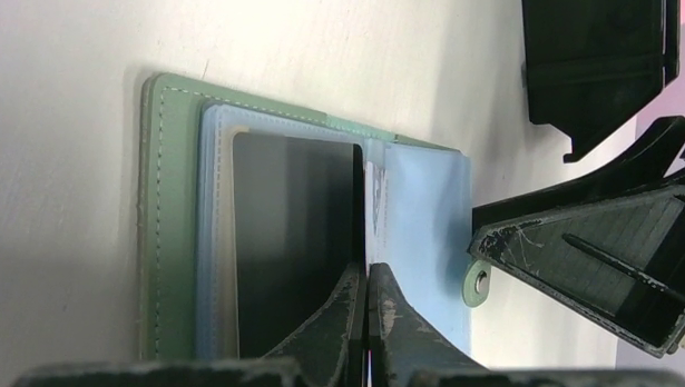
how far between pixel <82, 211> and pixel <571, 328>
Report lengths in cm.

43.3

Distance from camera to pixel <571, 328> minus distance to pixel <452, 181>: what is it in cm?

20.5

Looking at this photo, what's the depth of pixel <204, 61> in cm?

12.4

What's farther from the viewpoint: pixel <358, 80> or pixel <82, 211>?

pixel <358, 80>

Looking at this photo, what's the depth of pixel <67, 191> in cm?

10.0

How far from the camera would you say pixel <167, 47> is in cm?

11.6

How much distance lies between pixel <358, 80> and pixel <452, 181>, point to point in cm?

7.2

